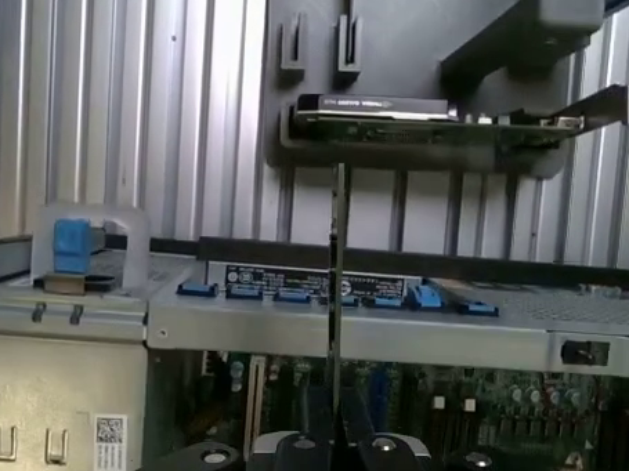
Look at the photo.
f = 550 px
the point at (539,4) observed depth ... 24.0 centimeters
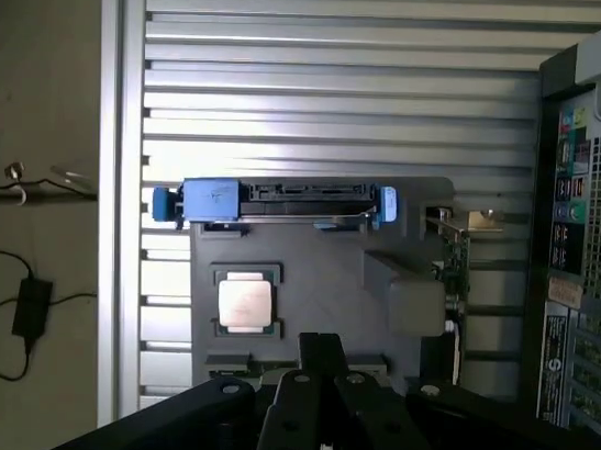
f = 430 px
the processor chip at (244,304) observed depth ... 34.5 centimeters
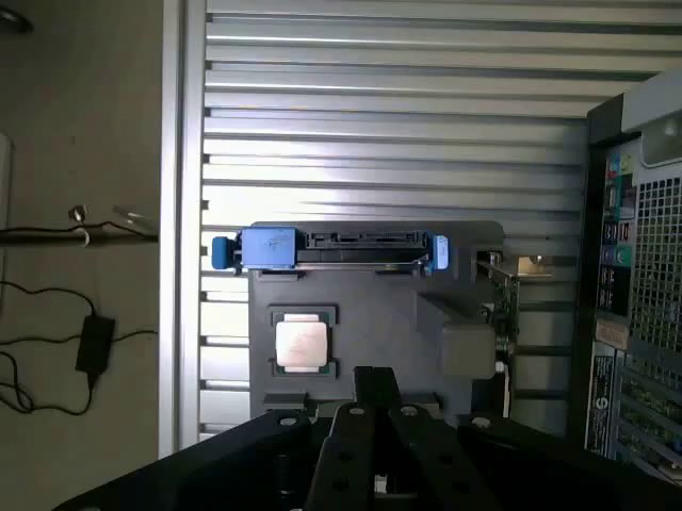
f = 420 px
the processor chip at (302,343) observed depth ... 34.6 centimeters
